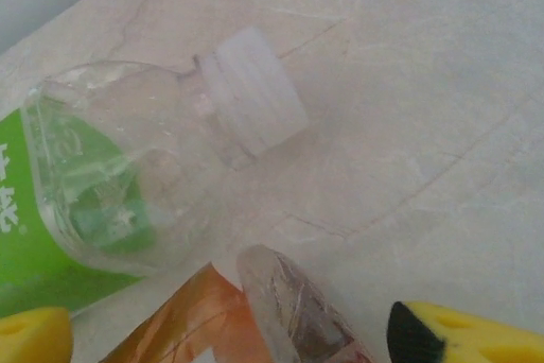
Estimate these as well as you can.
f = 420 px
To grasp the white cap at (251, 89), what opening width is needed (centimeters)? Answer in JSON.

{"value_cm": 1.9}

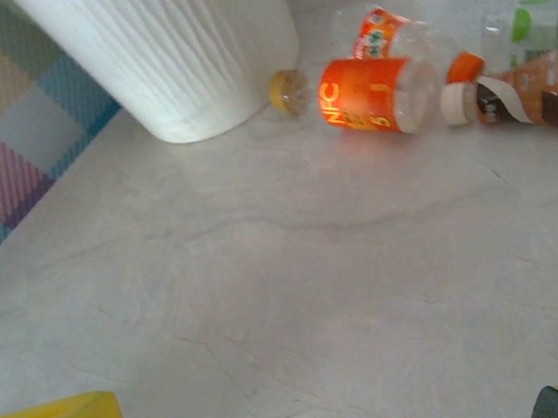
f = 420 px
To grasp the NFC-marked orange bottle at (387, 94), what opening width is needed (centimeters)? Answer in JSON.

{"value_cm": 5.5}

